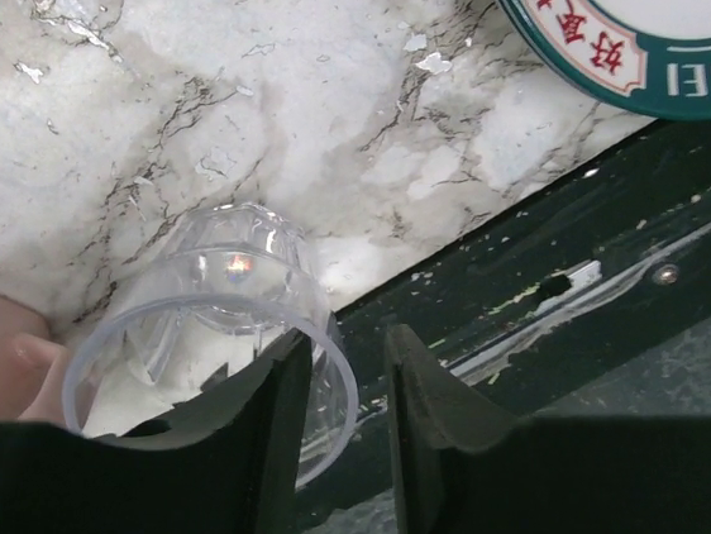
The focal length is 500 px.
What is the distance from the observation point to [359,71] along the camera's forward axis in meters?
0.189

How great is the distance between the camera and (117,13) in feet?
0.564

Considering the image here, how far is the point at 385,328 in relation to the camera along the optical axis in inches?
9.82

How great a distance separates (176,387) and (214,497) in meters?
0.212

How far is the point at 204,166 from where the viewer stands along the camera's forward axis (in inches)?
7.89

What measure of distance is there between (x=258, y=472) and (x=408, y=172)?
0.512 feet

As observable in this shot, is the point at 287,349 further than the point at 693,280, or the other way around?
the point at 693,280

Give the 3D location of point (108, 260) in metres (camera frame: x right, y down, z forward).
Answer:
(-0.106, -0.003, 0.215)

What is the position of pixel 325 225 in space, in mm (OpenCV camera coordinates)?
(-13, -18, 219)

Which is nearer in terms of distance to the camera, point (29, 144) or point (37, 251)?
point (29, 144)

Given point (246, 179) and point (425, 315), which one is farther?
point (425, 315)

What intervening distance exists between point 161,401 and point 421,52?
0.679 feet

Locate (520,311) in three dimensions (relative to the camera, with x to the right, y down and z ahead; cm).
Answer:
(8.5, 2.3, 25.4)

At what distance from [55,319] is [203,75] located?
0.130 meters

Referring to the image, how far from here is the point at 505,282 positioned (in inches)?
9.63

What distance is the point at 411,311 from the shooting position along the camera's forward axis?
24.7cm

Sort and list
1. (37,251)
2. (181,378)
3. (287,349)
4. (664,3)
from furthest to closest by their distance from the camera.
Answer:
1. (181,378)
2. (37,251)
3. (664,3)
4. (287,349)

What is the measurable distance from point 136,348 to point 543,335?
0.676 feet

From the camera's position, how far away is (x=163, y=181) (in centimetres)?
20.1

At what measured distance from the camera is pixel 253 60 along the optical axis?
0.184 m

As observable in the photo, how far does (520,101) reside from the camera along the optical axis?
20.2 centimetres

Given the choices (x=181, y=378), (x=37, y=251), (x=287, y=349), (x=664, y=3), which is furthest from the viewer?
(x=181, y=378)

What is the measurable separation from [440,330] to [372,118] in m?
0.114
